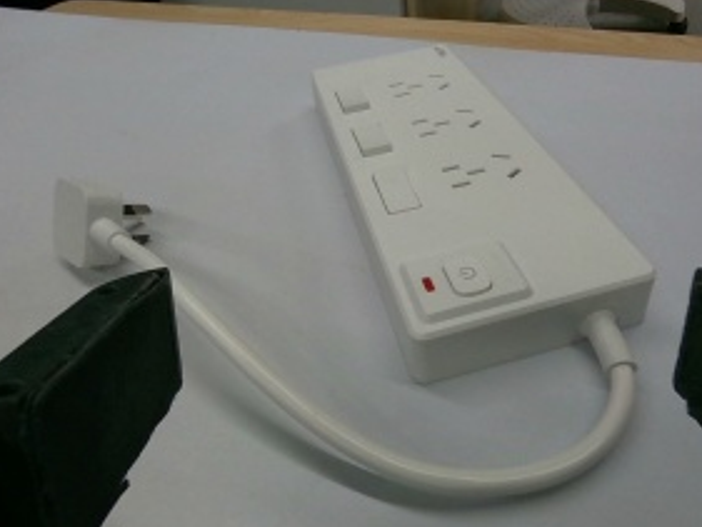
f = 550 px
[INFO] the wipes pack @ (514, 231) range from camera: wipes pack not visible
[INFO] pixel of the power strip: (473, 216)
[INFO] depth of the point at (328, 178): 0.281 m
